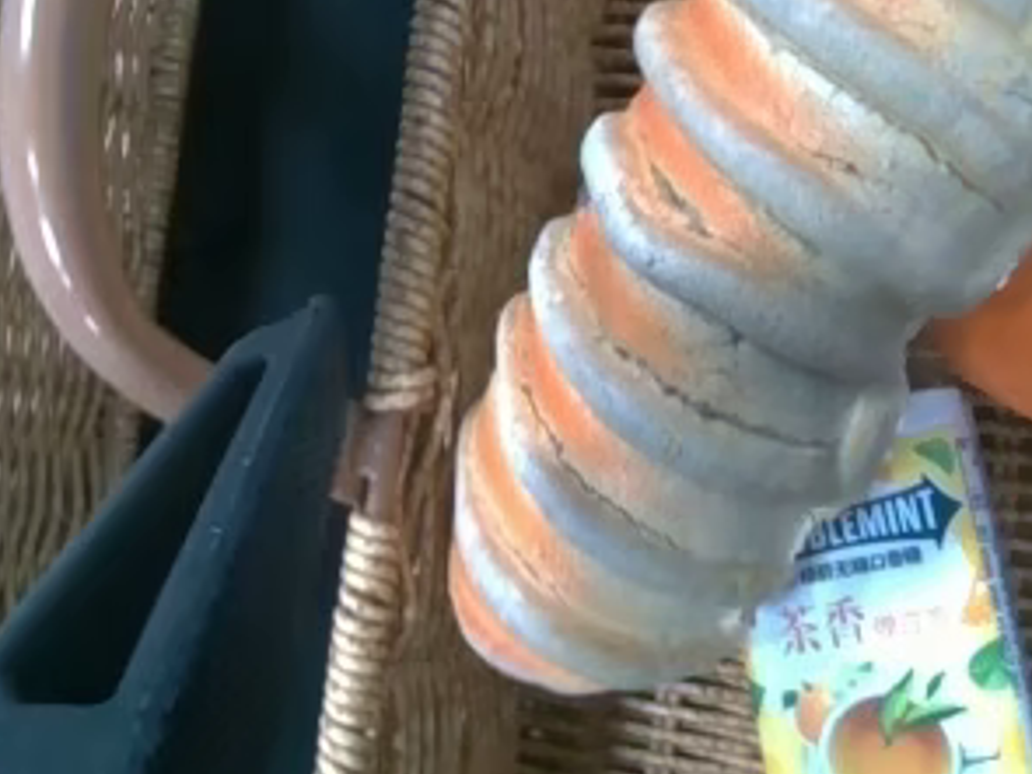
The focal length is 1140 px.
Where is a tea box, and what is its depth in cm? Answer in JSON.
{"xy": [907, 677], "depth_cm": 17.0}
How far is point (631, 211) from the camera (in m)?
0.137
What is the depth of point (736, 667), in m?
0.225
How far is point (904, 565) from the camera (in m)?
0.171
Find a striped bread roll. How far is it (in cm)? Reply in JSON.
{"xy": [820, 222], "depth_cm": 12.7}
